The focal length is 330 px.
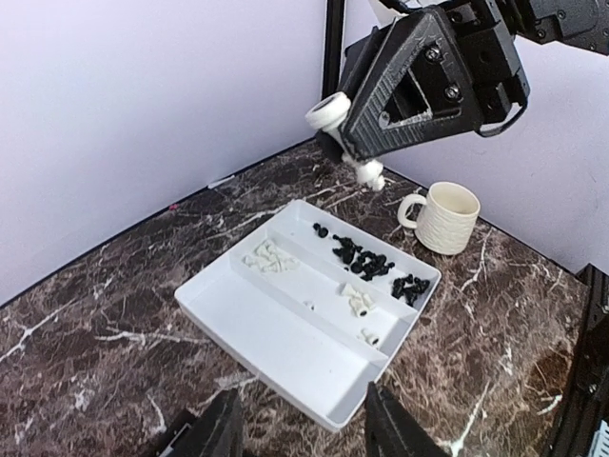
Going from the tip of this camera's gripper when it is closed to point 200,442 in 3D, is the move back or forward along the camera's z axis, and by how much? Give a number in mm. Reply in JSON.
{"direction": "back", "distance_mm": 31}

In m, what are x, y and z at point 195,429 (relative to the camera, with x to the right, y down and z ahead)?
(-0.024, 0.048, 0.067)

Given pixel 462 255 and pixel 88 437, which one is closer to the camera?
pixel 88 437

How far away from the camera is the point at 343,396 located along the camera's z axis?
336 mm

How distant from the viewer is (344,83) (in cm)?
14.3

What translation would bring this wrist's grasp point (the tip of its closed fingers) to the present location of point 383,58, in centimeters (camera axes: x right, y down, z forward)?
(3.6, -12.9, 3.5)

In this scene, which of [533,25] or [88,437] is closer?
[533,25]

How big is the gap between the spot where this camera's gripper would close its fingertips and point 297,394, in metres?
0.278

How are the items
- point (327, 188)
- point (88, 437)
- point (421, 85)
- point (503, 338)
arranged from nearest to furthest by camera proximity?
point (421, 85) → point (88, 437) → point (503, 338) → point (327, 188)

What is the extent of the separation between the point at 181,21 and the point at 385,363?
1.917 ft

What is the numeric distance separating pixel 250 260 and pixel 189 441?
1.370ft

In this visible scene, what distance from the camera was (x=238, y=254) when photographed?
0.473 m

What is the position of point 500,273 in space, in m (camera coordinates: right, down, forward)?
(0.346, 0.074, 0.475)

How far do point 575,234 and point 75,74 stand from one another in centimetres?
92.9

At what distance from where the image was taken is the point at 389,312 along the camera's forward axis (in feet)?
1.382

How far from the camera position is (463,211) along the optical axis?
19.62 inches

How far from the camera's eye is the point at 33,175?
0.388 metres

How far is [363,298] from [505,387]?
234 millimetres

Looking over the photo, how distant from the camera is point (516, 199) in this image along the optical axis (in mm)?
571

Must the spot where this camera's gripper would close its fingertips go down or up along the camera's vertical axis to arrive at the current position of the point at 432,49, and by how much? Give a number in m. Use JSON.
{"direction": "up", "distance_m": 0.138}

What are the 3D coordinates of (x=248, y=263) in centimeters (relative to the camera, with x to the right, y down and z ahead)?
(-7.0, 4.9, 47.4)

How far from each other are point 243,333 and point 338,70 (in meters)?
0.650

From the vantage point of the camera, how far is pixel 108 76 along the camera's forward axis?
0.409 meters

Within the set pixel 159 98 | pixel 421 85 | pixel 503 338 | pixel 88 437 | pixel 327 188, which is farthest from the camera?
pixel 327 188

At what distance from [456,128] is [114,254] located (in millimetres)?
530

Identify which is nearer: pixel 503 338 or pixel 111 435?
pixel 111 435

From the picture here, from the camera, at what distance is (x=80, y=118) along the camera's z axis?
1.340ft
